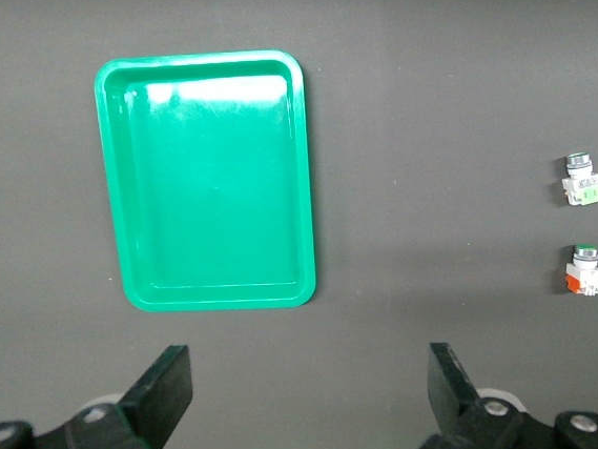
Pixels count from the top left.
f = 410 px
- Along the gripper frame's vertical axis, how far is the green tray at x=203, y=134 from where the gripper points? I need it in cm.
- About 13.9cm up.
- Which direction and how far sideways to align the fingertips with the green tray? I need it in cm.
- 16.8cm left.
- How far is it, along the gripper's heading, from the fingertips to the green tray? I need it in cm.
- 39.0cm or so.
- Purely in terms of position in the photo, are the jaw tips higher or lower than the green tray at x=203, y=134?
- In the photo, the jaw tips appear lower than the green tray at x=203, y=134.
